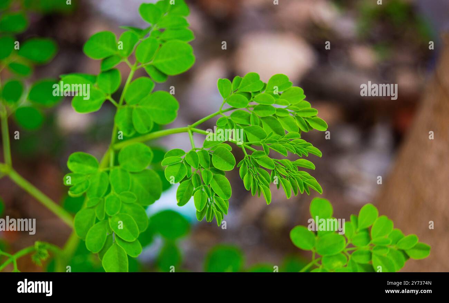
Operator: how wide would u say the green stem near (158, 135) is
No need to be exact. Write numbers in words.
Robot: Three millimetres.
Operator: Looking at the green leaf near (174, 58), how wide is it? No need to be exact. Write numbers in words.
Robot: Sixteen millimetres.
